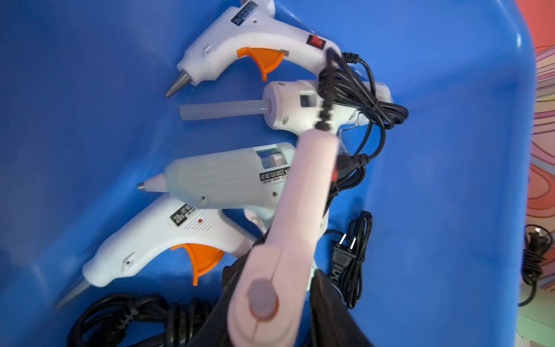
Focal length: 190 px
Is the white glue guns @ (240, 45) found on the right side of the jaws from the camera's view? No
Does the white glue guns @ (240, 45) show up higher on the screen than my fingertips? Yes.
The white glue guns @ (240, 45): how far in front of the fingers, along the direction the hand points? Roughly 0.133 meters ahead of the tips.
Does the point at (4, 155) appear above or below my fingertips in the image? In the image, the point at (4, 155) is above the fingertips.
